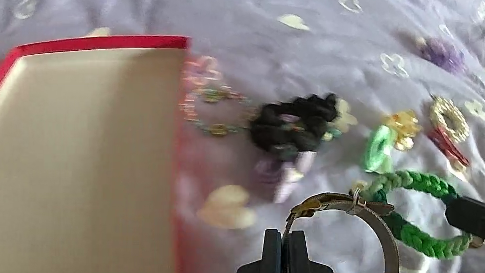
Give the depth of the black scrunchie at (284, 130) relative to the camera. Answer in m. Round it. About 0.23 m.
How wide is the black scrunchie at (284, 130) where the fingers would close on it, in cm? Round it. About 7 cm.
